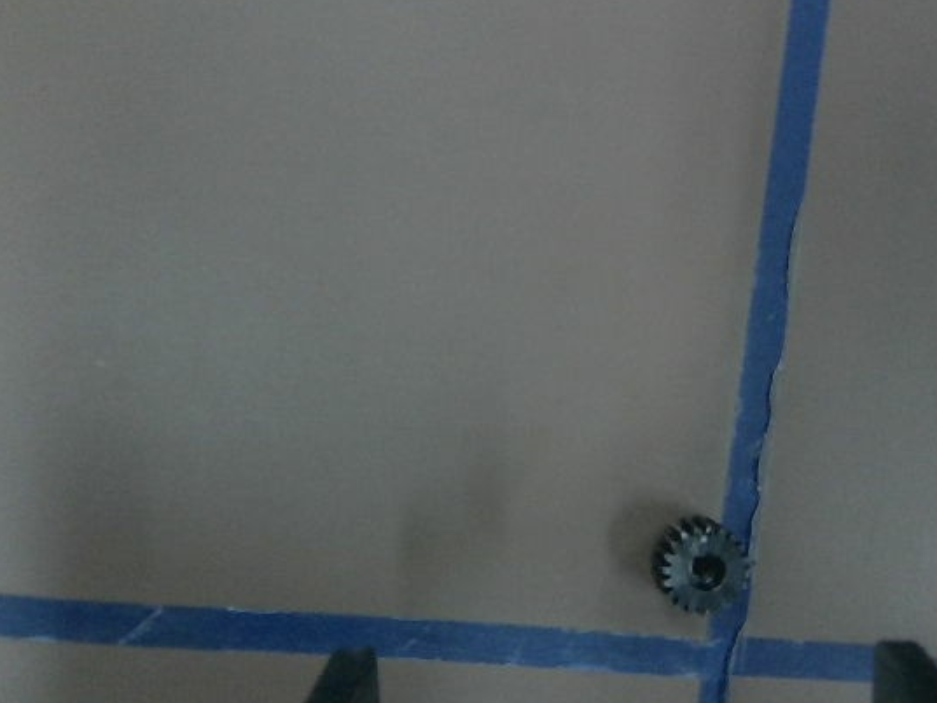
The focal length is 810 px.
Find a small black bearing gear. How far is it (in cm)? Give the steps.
Location: (701, 567)
Endpoints: (664, 531), (733, 600)
Span in the image = sqrt((733 - 664)**2 + (600 - 531)**2) = 98 px
Real span ~ 2.4 cm
Depth = focal length * real span / span in the image = 810 * 2.4 / 98 = 19.8 cm
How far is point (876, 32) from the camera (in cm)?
20.0
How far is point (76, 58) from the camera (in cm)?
18.0
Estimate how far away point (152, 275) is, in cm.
18.4
